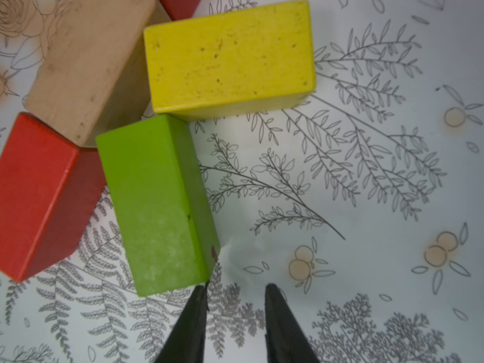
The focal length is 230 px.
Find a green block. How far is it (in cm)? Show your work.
Position in the image: (156, 199)
Edges: (139, 122), (183, 287)
Apparent size = sqrt((183 - 139)^2 + (287 - 122)^2) = 171 px
Physical size ≈ 6.1 cm
Distance = focal length * physical size / apparent size = 230 * 6.1 / 171 = 8.2 cm
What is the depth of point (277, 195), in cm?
11.3
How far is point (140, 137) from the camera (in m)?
0.088
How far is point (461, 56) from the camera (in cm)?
10.3
